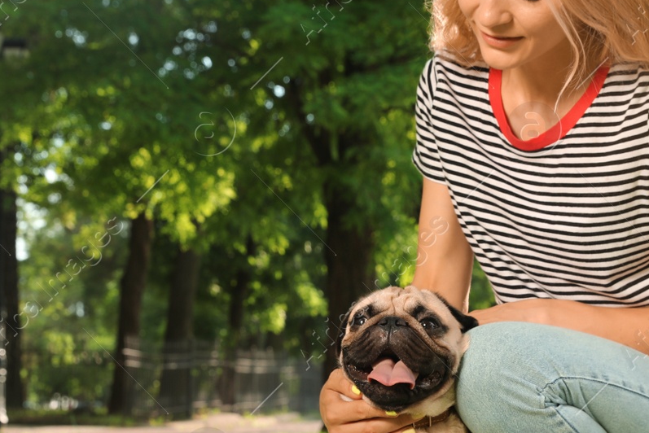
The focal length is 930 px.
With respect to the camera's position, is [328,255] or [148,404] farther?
[148,404]

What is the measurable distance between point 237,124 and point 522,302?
11.8 meters

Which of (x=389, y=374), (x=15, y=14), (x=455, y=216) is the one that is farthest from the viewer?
(x=15, y=14)

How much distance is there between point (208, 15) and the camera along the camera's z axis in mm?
13778

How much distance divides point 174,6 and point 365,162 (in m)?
3.43

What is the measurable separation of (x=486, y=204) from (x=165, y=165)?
1203 cm

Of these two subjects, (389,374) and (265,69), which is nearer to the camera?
(389,374)

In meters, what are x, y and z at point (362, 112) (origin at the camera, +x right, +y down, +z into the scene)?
(0.50, -1.31, 12.00)

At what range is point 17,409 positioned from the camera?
754 inches

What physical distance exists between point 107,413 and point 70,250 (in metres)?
19.1

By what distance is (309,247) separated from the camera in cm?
2544

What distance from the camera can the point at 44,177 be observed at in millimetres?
17442

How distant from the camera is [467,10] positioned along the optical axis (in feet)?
9.09

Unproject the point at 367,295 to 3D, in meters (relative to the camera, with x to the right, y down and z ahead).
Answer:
(0.13, 0.24, 2.82)

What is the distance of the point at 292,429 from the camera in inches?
905

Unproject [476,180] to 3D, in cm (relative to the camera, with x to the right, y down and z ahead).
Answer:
(49, -11, 296)

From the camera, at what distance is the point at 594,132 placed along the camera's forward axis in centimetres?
264

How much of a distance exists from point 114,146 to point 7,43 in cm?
220

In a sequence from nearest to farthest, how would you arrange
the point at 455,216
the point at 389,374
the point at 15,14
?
1. the point at 389,374
2. the point at 455,216
3. the point at 15,14

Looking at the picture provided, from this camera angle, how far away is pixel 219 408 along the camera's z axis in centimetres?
2505

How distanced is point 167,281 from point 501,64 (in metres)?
26.9

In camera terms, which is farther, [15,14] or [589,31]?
[15,14]

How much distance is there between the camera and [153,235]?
26047 millimetres
